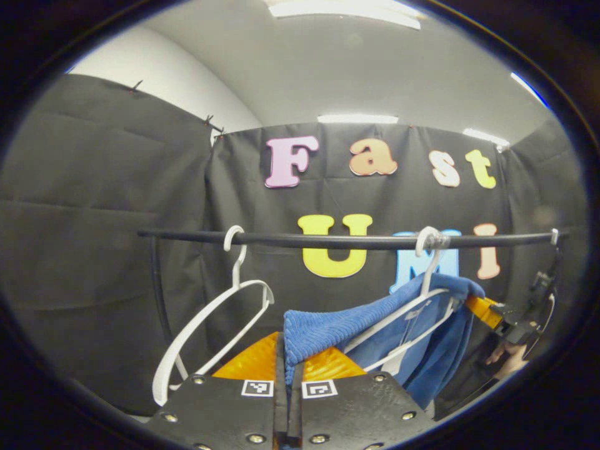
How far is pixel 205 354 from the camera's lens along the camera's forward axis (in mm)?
788

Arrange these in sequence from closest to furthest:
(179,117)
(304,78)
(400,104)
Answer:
(179,117) → (304,78) → (400,104)

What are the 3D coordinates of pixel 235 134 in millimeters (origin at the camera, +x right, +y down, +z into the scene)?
(-371, -615, 1024)

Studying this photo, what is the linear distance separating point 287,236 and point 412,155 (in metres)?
0.94

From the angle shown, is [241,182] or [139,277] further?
[241,182]

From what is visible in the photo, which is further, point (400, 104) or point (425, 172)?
point (400, 104)

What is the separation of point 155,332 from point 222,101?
6.212ft

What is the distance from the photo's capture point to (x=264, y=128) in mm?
1003

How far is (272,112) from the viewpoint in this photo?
1972mm

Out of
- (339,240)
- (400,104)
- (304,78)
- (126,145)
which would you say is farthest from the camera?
(400,104)

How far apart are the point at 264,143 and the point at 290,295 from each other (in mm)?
888

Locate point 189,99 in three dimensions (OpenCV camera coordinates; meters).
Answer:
(-0.718, -0.971, 0.930)

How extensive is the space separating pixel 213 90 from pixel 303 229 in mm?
1498

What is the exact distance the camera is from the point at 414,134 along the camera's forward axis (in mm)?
840

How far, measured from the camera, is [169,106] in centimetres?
72.8

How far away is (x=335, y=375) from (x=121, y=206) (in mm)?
872

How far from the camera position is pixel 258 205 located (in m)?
0.95

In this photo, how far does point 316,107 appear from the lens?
198.6cm

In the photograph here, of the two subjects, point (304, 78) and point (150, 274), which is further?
point (304, 78)

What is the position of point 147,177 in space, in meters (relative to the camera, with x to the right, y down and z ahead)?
(-0.661, -0.242, 0.662)

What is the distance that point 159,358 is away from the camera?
0.53 metres

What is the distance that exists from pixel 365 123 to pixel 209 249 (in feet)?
3.66

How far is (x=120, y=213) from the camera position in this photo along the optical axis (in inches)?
21.12
